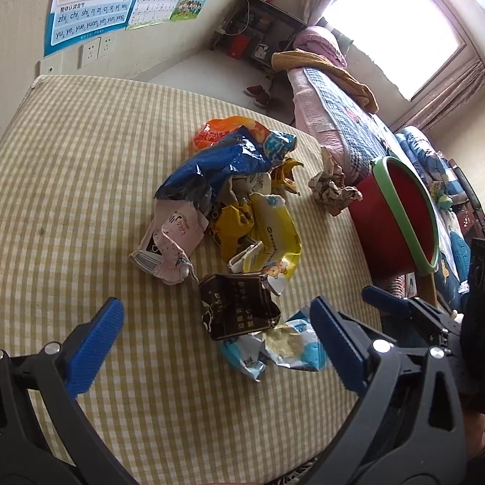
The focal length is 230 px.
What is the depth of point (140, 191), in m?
0.21
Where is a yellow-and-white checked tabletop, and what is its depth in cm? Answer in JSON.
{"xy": [52, 194], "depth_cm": 17.1}
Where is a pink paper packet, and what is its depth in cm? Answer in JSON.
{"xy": [167, 242], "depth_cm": 16.2}
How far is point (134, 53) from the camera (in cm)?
73.4
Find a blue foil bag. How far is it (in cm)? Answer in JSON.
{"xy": [219, 163], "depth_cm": 18.5}
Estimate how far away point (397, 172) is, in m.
0.38
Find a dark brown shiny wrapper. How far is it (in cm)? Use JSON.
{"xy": [238, 309], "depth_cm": 16.3}
